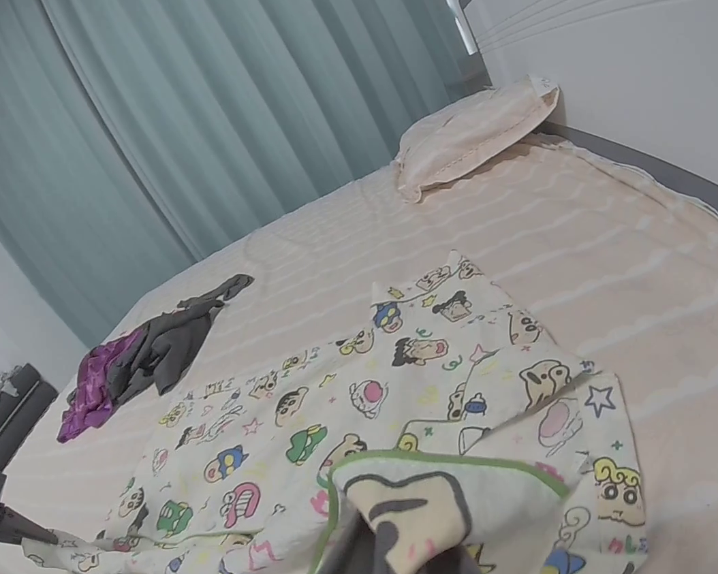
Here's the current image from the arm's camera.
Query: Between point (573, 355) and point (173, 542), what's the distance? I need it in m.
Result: It comes to 0.426 meters.
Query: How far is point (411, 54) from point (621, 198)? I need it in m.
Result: About 1.388 meters apart.
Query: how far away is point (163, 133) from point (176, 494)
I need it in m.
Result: Around 1.862 meters, point to point.
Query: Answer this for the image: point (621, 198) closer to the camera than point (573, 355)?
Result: no
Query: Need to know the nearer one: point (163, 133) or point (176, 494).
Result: That would be point (176, 494).
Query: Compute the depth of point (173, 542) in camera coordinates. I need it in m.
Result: Around 0.289 meters.
